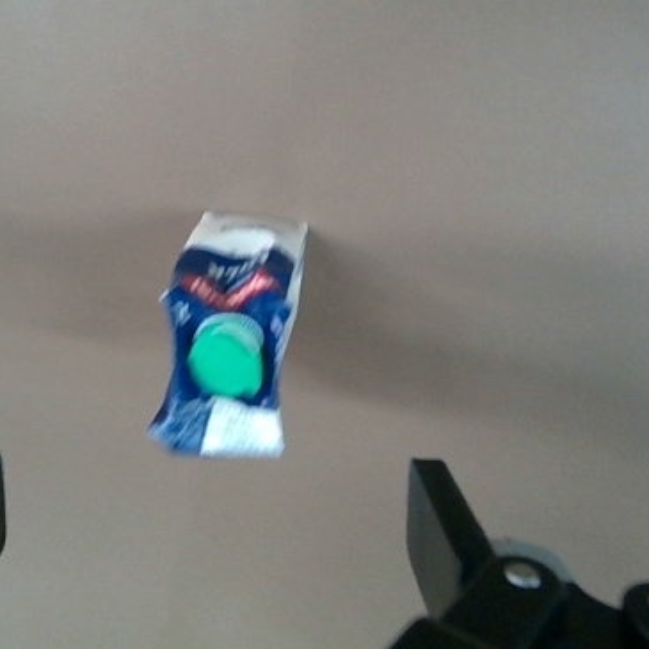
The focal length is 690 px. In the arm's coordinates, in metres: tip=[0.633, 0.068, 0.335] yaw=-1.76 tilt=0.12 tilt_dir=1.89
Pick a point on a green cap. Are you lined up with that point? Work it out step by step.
Green cap: at (224, 360)
Going straight down, the gripper lands at: (269, 292)
Offset right in the image ≈ -0.017 m
Offset up in the image ≈ -0.023 m
Image right, in the arm's axes = (cos(yaw), sin(yaw)) = (cos(-1.76), sin(-1.76)) = (-0.188, -0.982)
Image up, in the arm's axes = (-sin(yaw), cos(yaw)) = (0.982, -0.188)
Move = offset right · image right + offset up · image up = -0.017 · (-0.188, -0.982) + (-0.023) · (0.982, -0.188) = (-0.019, 0.021) m
Target = tip + move = (0.633, 0.068) + (-0.019, 0.021) = (0.614, 0.089) m
Length of the move = √((-0.019)² + 0.021²) = 0.028 m
Lined up (within 0.02 m)? 0.028 ≥ 0.02, so no
